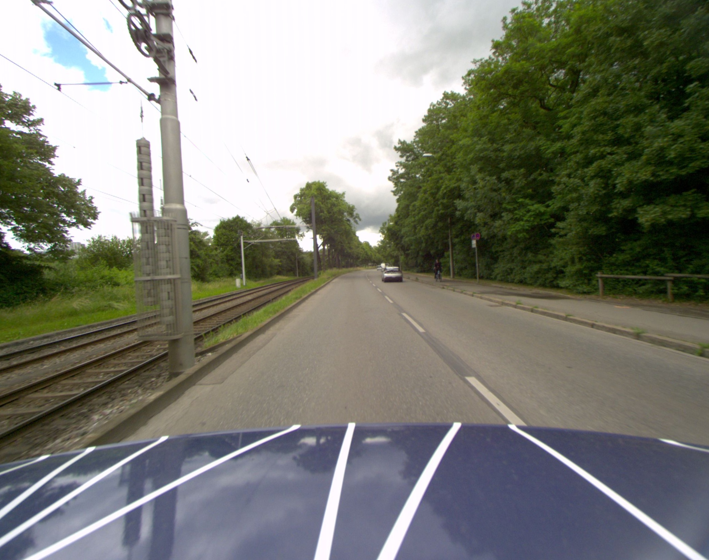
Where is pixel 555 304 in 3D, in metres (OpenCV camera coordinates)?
(7.24, 0.89, 11.35)

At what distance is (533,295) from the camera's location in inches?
548

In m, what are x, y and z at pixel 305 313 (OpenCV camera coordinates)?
(-1.76, 1.22, 11.41)

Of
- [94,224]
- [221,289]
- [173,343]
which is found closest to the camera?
[173,343]

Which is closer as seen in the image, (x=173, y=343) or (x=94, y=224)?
(x=173, y=343)

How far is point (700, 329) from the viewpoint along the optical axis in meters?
6.98

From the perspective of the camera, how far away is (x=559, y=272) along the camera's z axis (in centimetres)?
1290

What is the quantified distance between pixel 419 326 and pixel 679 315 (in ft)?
23.2

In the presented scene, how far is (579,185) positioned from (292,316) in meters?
11.2

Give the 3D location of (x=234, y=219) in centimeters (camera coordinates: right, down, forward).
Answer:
(-1961, -986, 5060)

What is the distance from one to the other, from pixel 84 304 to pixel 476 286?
71.2 feet

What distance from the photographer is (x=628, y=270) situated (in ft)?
34.6

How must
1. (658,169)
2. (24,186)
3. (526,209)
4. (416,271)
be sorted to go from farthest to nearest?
(416,271)
(24,186)
(526,209)
(658,169)

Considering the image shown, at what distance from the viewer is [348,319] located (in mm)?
10672

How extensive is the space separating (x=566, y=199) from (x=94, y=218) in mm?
26872

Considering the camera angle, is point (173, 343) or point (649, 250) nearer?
point (173, 343)

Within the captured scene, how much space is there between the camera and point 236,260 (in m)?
50.1

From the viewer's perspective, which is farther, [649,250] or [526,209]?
[526,209]

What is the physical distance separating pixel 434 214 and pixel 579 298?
527 inches

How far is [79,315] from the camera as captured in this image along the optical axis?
1508cm

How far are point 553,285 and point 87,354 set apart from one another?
16.9 metres

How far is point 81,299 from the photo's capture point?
57.9ft

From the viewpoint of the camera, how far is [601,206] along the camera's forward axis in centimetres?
981
